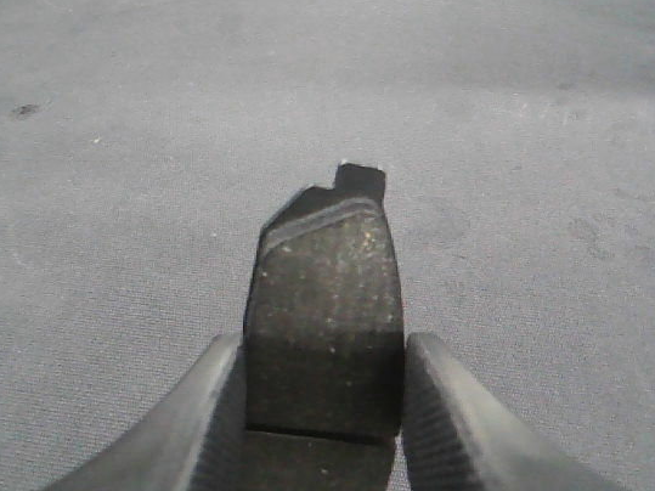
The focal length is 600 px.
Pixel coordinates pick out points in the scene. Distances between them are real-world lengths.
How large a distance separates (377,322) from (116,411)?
0.269 m

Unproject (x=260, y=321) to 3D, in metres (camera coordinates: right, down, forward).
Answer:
(-0.014, 0.016, 0.125)

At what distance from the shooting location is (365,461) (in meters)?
0.126

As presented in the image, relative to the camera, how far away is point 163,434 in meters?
0.083

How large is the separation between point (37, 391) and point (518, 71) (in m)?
0.522

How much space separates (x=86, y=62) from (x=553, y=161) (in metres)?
0.494

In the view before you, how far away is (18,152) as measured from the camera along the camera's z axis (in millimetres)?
536

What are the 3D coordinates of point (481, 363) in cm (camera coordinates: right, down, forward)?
(9.2, 7.1, 36.3)

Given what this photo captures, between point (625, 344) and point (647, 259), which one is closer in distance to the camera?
point (625, 344)

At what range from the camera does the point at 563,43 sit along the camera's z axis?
0.659m

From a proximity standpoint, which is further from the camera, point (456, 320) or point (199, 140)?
point (199, 140)

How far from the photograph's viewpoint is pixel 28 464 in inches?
12.90

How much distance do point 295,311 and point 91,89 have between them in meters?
0.568

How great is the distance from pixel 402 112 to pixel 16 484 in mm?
425

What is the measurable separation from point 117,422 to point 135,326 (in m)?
0.068

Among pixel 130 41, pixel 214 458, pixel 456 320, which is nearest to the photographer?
pixel 214 458

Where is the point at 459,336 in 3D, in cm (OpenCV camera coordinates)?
(8.3, 5.7, 37.8)

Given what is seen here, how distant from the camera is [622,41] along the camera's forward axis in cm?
65.6

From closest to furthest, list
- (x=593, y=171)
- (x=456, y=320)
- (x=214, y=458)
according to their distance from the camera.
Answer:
(x=214, y=458), (x=456, y=320), (x=593, y=171)

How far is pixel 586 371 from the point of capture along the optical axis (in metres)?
0.357

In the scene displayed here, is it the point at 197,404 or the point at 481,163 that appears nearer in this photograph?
the point at 197,404

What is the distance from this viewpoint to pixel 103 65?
0.652 meters

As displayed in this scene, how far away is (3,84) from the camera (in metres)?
0.626
